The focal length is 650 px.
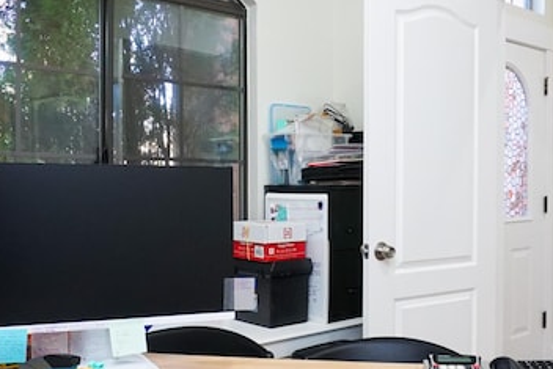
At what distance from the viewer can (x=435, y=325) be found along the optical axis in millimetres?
2891

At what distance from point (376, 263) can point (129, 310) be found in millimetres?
1369

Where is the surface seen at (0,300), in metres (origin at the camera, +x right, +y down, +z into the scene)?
(-0.63, 0.27, 1.50)

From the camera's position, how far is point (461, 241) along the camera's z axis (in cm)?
297

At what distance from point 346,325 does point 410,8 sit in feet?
4.74

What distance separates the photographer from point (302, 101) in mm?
3585

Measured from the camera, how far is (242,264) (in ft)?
9.53

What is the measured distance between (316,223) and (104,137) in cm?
102

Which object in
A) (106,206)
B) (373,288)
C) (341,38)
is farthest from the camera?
(341,38)

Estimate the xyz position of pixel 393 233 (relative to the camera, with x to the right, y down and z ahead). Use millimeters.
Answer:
(502, 209, 2754)

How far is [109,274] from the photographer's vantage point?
159 cm

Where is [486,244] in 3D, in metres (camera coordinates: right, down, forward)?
(1.00, 0.29, 3.05)

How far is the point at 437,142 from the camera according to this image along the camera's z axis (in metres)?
2.89

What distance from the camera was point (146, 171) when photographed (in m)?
1.63

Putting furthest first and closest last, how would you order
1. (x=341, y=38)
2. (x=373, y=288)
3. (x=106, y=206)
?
(x=341, y=38), (x=373, y=288), (x=106, y=206)

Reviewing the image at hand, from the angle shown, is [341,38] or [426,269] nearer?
[426,269]

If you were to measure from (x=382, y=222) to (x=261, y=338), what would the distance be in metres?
0.71

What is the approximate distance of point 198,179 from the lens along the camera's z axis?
1682mm

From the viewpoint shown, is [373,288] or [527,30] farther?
[527,30]

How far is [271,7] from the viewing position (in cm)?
347

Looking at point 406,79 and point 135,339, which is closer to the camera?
point 135,339

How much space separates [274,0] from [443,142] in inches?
48.3

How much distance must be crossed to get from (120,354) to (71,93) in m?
1.62
